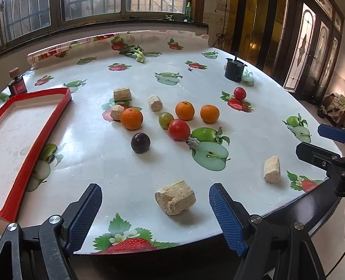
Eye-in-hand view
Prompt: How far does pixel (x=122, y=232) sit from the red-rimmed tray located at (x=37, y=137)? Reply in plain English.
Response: Estimated: 19 centimeters.

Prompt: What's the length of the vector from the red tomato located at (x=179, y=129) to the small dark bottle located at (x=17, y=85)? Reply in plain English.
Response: 48 centimeters

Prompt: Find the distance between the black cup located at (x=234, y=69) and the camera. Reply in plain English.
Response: It's roughly 45 centimeters from the lens.

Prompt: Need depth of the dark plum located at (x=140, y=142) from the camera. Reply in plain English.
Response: About 22 centimeters from the camera.

